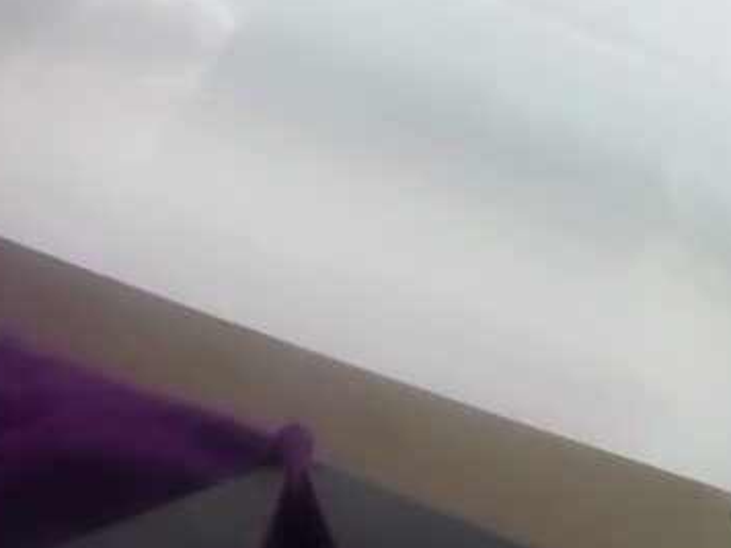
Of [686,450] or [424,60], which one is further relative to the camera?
[686,450]

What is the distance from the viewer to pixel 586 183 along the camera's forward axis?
0.491 meters

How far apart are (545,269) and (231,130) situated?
10.64 inches

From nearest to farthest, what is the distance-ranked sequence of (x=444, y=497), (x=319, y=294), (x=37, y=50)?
(x=444, y=497) → (x=37, y=50) → (x=319, y=294)

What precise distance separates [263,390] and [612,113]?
30.0 cm

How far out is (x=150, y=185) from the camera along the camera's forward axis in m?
0.592

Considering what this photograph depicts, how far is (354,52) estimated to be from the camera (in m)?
0.467

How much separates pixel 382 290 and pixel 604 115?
0.818 feet

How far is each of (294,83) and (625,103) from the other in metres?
0.232

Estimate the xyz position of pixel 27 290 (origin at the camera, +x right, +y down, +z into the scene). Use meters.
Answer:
(-0.240, 0.011, 0.464)

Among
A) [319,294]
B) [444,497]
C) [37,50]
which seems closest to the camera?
[444,497]

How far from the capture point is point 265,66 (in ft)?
1.605

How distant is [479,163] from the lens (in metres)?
0.503

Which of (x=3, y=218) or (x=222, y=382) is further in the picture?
(x=3, y=218)

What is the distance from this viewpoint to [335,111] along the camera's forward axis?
19.78 inches

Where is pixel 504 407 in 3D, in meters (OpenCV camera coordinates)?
(0.137, 0.130, 0.678)

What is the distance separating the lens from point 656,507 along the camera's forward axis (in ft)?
1.526

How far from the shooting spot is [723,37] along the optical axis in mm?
389

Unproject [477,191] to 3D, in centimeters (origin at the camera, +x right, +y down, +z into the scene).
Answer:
(8.4, -6.1, 52.0)

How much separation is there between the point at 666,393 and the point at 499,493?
0.256m

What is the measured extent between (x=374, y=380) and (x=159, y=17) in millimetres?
306

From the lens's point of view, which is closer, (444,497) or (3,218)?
(444,497)

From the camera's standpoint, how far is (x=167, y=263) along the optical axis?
2.149 feet
